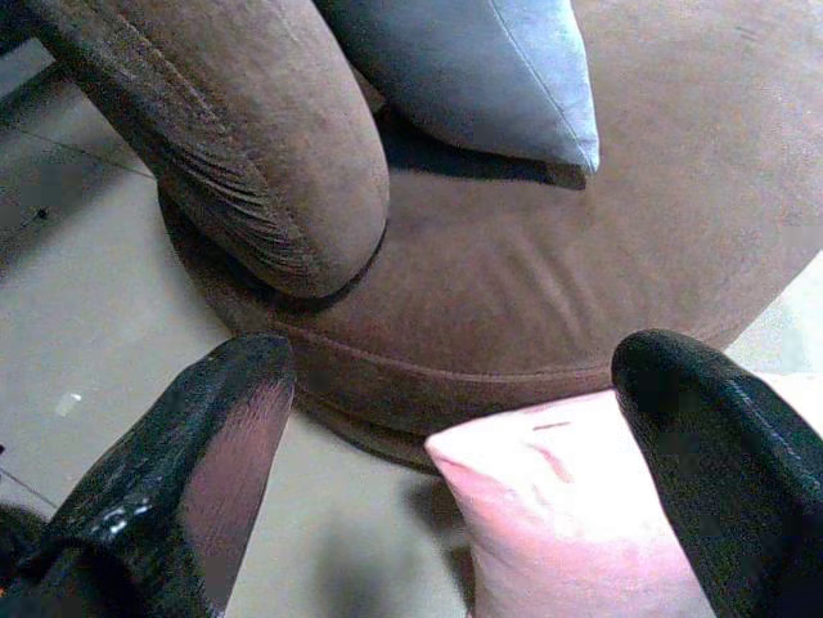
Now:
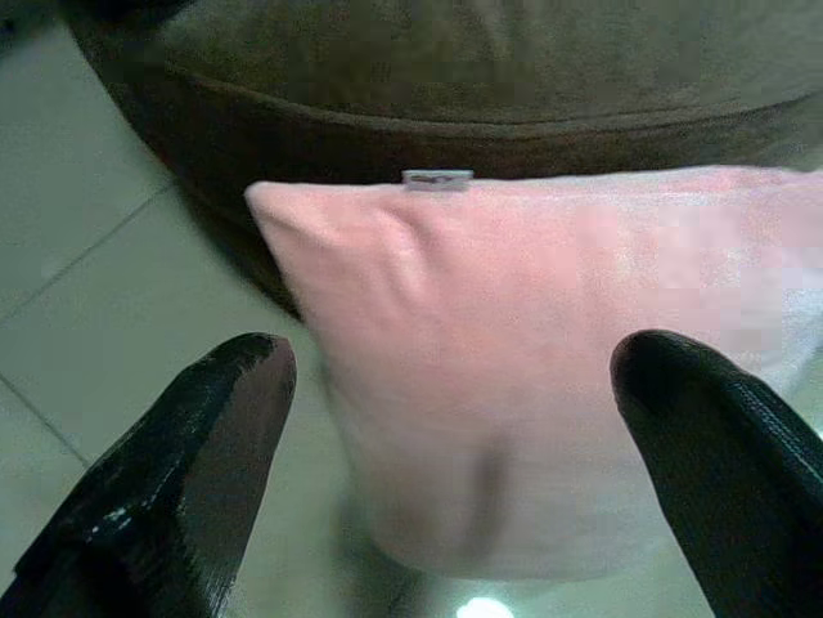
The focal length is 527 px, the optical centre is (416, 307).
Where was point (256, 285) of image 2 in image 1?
[331, 430]
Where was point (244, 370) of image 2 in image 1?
on the gripper
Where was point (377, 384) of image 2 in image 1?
[528, 553]
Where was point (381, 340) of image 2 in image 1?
[532, 528]
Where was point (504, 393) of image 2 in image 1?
[619, 550]
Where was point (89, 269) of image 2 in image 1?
hidden
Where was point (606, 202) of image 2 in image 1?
hidden
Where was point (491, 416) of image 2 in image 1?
[611, 564]
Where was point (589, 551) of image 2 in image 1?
out of view
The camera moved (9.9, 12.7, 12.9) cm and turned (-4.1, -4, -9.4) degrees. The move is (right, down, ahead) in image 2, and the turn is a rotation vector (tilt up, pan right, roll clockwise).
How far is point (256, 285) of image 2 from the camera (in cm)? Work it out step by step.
In image 1: (331, 430)
Lens distortion: small
Without the rotation = (331, 430) rotated by (4.1, 4, 9.4) degrees = (354, 378)
Parallax in x = 354 − 256 = 98 px
Pixels from centre = 354 − 416 = -62 px
Depth = (focal length × move right − pixels from centre × move ahead) / parallax = (527 × 9.9 − (-62) × 12.9) / 98 = (5217.3 − (-799.8)) / 98 = 6017.1 / 98 = 61.4 cm
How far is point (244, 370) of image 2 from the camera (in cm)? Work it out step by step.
In image 1: it moves with the camera, so can't triangulate
Estimated depth ≈ 8.0 cm
